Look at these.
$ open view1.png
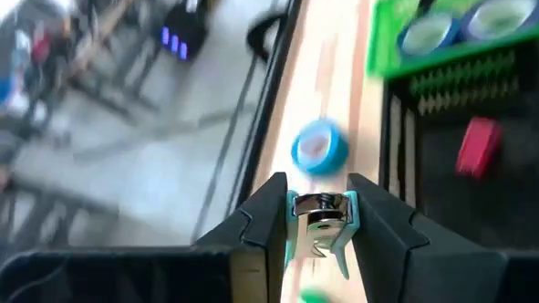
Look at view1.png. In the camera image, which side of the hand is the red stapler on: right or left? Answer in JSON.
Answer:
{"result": "right"}
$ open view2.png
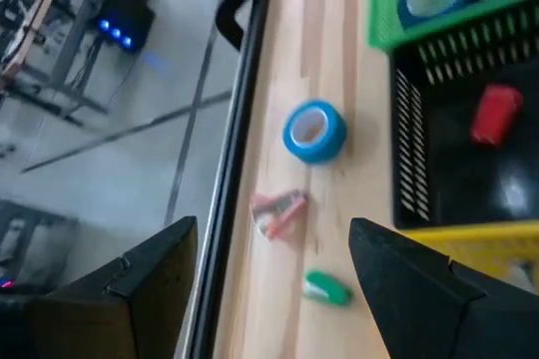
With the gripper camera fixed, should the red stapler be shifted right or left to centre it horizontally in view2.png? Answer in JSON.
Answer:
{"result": "left"}
